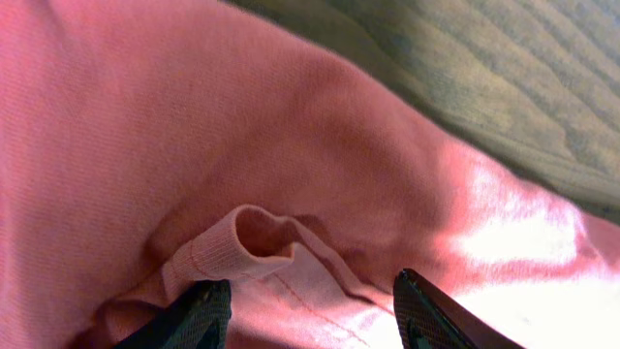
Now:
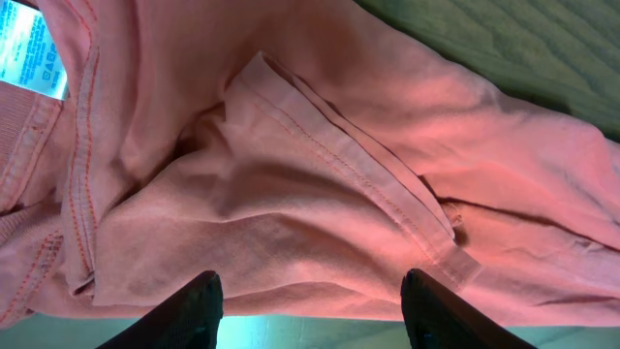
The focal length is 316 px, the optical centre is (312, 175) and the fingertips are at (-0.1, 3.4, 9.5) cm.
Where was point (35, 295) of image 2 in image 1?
out of view
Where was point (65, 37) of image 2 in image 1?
out of view
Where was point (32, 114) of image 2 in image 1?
out of view
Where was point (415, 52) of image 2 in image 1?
[484, 178]
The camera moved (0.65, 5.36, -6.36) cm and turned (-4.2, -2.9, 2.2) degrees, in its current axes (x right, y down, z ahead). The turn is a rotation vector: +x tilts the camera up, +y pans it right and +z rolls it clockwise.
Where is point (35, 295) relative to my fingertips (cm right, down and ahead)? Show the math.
Match in image 1: out of view, so can't triangulate
Estimated depth ~ 15.8 cm
Right of the camera ~ -14.0 cm
Down from the camera ~ 6.1 cm
From the fingertips = (right, down, depth) - fingertips = (-14.0, 6.1, 15.8) - (-0.1, 3.4, 9.5) = (-13.9, 2.7, 6.3) cm
Between the fingers? no
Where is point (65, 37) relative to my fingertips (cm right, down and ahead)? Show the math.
Match in image 1: out of view, so can't triangulate
Estimated depth ~ 13.5 cm
Right of the camera ~ -10.7 cm
Down from the camera ~ -6.0 cm
From the fingertips = (right, down, depth) - fingertips = (-10.7, -6.0, 13.5) - (-0.1, 3.4, 9.5) = (-10.6, -9.4, 4.0) cm
Between the fingers? no
